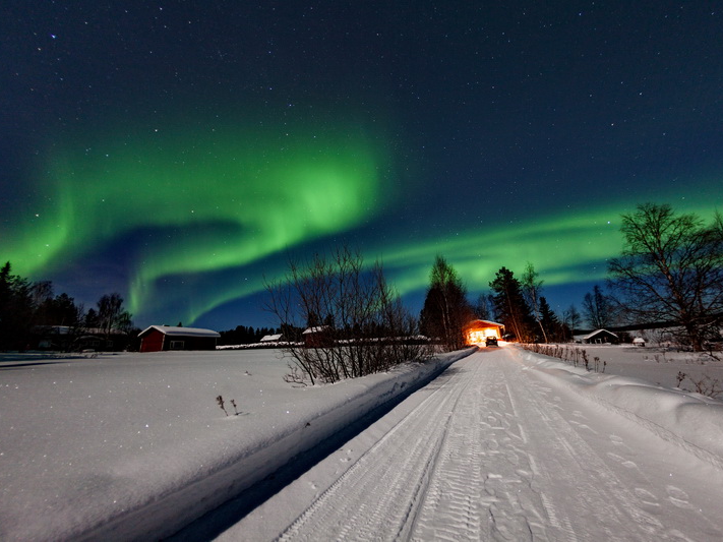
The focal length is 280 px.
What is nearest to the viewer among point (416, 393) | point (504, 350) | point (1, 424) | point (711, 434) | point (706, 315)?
point (711, 434)

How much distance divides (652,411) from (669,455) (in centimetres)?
102

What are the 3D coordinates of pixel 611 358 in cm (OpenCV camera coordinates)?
(1266, 448, 1343)

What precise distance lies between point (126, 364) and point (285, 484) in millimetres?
18529

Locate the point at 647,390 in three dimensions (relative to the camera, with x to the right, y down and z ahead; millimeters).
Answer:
(3919, 1660, 3612)

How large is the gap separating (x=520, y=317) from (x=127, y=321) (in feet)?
236

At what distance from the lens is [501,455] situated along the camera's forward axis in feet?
8.78

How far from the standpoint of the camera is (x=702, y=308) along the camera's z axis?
12.6 meters

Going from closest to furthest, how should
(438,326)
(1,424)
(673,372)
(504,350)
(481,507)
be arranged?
(481,507), (1,424), (673,372), (438,326), (504,350)

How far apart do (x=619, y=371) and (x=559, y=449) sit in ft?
25.5

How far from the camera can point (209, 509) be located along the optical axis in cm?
215

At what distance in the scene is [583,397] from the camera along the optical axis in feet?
15.6

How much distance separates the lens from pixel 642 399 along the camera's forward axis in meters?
3.49

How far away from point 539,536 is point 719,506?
1314 mm

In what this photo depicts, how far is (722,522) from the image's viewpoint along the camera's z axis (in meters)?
1.55

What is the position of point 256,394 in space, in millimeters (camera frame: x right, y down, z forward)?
(-2116, 2574, 5936)

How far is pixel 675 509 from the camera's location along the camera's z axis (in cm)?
170

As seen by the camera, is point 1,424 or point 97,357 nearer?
point 1,424

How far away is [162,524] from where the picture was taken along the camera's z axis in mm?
1911

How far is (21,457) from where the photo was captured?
2719mm

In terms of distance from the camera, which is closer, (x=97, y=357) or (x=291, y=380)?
(x=291, y=380)

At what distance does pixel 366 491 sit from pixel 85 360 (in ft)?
86.0

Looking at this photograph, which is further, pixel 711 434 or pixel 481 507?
pixel 711 434
